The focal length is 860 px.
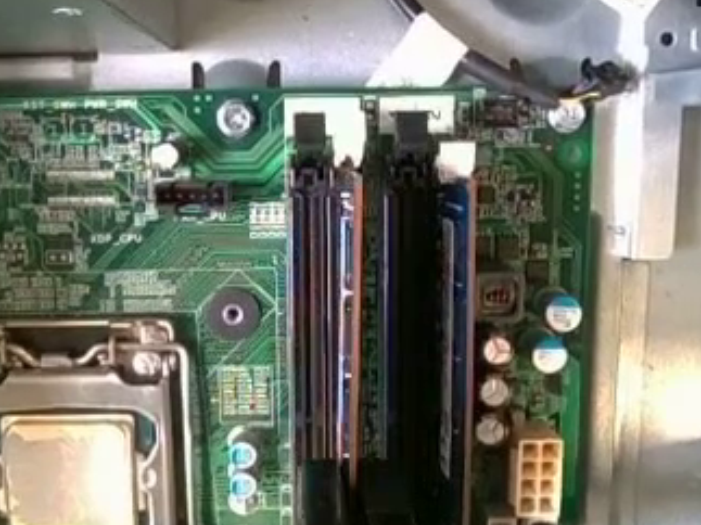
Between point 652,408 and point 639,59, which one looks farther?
point 652,408

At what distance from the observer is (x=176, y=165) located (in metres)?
0.184

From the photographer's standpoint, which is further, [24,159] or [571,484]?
[571,484]

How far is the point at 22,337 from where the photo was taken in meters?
0.187

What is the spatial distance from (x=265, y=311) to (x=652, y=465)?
110mm

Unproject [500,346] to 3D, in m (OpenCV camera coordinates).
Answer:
(0.032, 0.018, 0.187)

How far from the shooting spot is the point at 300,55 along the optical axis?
19.3 centimetres

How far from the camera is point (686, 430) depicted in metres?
0.225

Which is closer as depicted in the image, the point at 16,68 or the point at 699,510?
the point at 16,68

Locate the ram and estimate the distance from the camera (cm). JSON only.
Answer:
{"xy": [343, 326], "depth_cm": 17.0}

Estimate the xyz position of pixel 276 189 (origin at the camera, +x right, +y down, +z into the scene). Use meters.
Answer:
(-0.016, -0.016, 0.188)

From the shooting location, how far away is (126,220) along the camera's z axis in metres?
0.187

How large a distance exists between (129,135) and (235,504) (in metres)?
0.088

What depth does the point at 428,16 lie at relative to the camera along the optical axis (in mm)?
186

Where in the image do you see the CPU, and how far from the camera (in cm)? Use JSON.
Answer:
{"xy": [70, 478], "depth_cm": 19.1}

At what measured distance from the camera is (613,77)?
0.190m

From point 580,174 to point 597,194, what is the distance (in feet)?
0.035

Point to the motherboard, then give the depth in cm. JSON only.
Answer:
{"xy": [113, 228], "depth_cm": 18.7}

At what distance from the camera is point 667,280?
21.7cm

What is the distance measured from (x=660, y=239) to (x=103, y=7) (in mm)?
141
